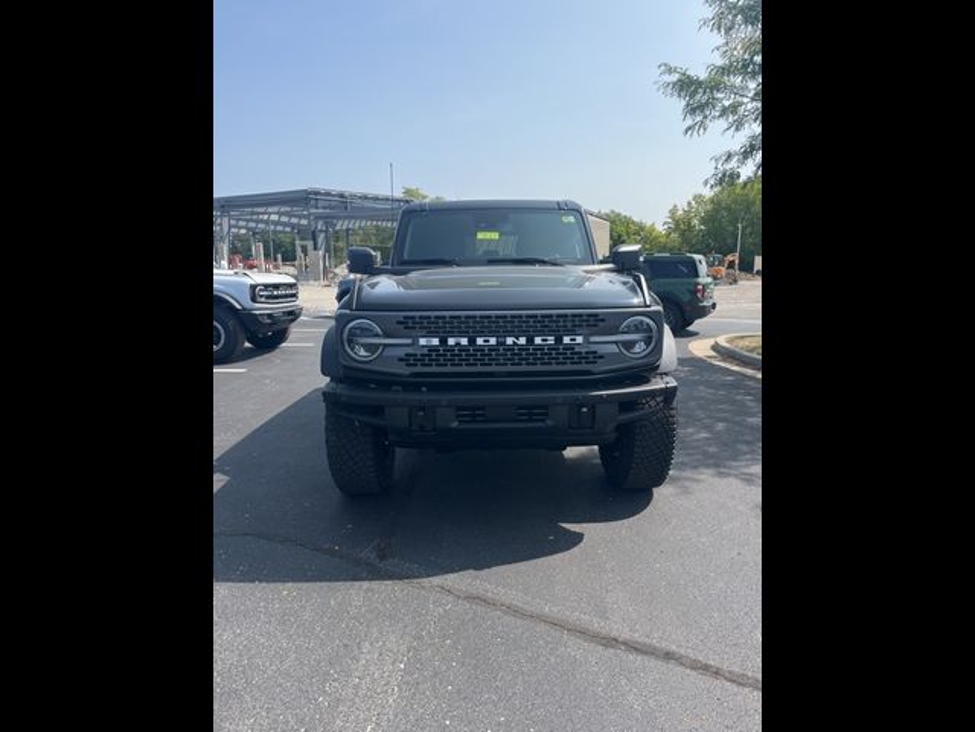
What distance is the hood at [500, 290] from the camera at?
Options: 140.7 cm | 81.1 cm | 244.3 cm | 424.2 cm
424.2 cm
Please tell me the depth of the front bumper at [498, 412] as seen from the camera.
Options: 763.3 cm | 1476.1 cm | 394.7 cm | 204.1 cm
394.7 cm
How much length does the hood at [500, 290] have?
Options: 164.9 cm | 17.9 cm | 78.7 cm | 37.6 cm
164.9 cm
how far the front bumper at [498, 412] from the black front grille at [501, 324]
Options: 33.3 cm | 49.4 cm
49.4 cm
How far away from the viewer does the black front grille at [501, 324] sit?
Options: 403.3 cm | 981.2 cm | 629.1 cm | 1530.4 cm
403.3 cm
